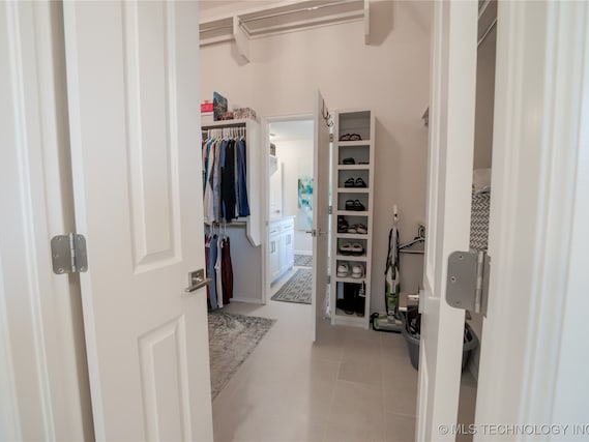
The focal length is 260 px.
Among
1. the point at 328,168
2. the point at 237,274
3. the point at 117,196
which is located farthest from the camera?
the point at 237,274

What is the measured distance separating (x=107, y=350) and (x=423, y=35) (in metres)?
3.01

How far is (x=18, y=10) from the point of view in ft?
1.87

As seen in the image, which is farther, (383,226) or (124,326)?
(383,226)

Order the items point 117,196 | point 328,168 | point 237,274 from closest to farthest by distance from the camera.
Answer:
1. point 117,196
2. point 328,168
3. point 237,274

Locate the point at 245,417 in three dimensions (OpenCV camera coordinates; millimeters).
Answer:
(-274, 1113, 1469)

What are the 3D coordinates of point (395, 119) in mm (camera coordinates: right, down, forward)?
(944, -942, 2402)

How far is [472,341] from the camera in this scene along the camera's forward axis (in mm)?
1630

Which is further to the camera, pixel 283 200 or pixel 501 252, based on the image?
pixel 283 200

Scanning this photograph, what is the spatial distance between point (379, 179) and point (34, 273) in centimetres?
243

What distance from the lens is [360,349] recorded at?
2115 millimetres

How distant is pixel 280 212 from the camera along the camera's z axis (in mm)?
5217

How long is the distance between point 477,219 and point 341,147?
162 centimetres

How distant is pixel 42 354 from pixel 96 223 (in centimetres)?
33

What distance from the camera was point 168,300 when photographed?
86 centimetres

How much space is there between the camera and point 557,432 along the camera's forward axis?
31cm

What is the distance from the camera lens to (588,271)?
29cm

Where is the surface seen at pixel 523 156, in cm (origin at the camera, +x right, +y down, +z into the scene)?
(28, -8, 32)

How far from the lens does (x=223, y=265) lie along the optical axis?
2830 millimetres

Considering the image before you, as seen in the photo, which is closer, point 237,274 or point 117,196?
point 117,196

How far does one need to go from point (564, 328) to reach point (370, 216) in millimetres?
2112

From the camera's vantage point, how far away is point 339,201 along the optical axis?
8.61 feet

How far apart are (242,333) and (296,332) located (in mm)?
493
